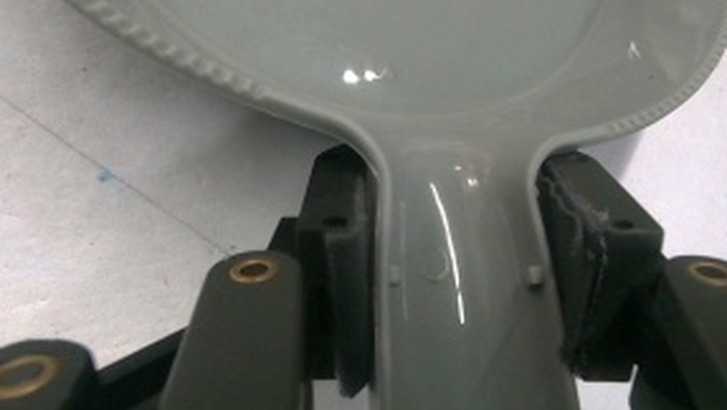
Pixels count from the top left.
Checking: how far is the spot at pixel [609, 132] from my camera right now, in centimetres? 10.8 centimetres
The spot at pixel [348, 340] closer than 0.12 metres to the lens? yes
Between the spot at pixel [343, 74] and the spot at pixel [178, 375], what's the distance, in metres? 0.086 metres
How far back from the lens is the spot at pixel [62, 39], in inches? 5.0 inches
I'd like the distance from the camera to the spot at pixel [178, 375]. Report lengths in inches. 2.4 inches
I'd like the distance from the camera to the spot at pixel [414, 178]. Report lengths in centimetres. 10.0 centimetres
